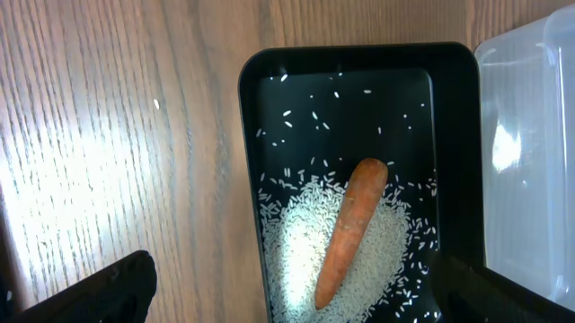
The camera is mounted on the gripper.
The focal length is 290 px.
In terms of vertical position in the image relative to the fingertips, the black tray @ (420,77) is further up.
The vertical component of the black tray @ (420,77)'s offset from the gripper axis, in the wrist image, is 2.6cm up.
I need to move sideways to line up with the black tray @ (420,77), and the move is 11.6cm to the right.
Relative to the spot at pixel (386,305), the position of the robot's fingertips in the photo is higher.
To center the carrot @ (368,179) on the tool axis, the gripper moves 6.1cm to the right and 3.8cm down.
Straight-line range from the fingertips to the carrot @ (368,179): 14.2cm.
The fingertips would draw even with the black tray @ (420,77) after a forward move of 19.2cm.
